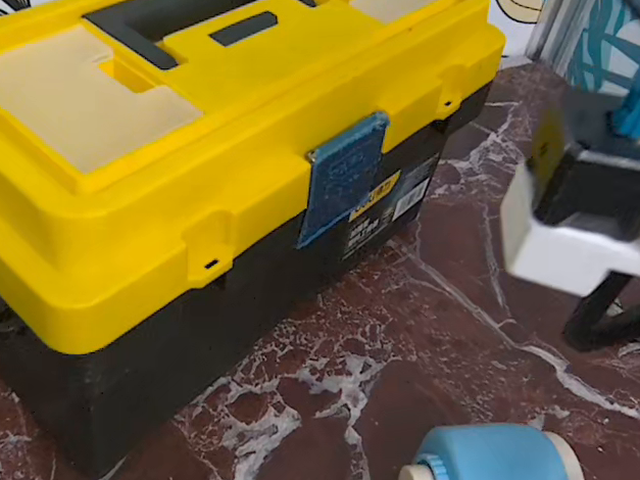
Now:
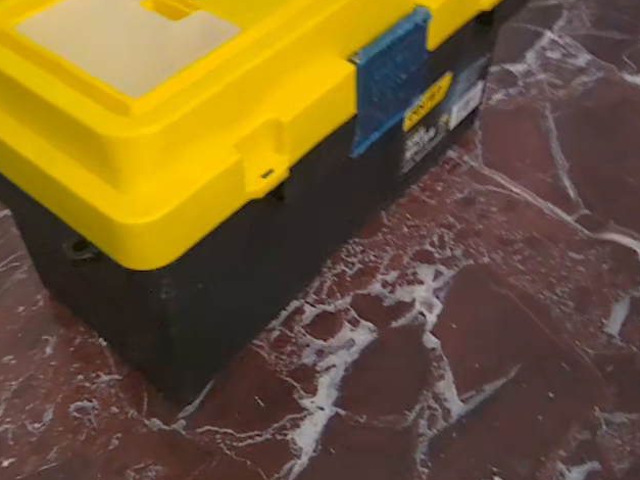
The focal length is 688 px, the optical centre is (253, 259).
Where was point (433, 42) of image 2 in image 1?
[387, 145]
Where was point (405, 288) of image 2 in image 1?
[333, 377]
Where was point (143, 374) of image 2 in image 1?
[54, 440]
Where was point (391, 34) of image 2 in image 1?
[349, 135]
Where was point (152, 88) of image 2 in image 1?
[104, 165]
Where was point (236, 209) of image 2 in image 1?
[174, 298]
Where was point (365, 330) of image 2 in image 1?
[289, 417]
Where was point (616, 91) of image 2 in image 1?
hidden
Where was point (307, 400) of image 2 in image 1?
out of view
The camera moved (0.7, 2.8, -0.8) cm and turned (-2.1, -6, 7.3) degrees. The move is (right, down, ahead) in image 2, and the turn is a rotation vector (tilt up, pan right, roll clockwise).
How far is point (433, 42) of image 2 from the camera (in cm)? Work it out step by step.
Match in image 1: (387, 145)
Lens distortion: small, but non-square pixels can throw off triangulation
Depth by eye ≈ 38.8 cm
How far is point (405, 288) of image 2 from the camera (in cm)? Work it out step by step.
Match in image 1: (333, 377)
Lens distortion: small, but non-square pixels can throw off triangulation
Depth by eye ≈ 44.9 cm
